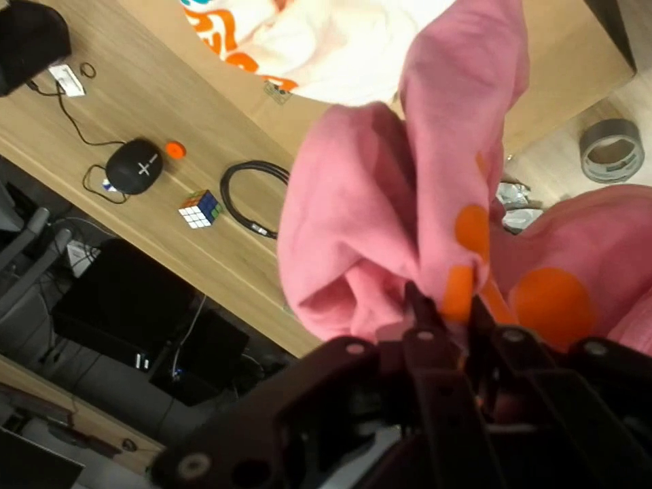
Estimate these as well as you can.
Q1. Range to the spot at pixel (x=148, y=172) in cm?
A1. 105.8

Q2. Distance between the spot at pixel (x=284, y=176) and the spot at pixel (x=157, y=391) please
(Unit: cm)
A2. 270.9

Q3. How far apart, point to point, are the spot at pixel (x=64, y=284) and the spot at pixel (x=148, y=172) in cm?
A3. 240.2

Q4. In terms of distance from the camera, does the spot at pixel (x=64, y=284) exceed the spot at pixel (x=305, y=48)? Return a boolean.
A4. True

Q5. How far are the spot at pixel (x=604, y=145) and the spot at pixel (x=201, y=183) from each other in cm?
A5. 80.6

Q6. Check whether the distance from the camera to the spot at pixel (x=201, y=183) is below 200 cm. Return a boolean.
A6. True

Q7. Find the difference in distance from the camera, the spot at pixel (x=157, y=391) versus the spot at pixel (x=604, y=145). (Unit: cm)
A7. 252.4

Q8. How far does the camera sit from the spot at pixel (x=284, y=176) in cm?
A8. 103.5

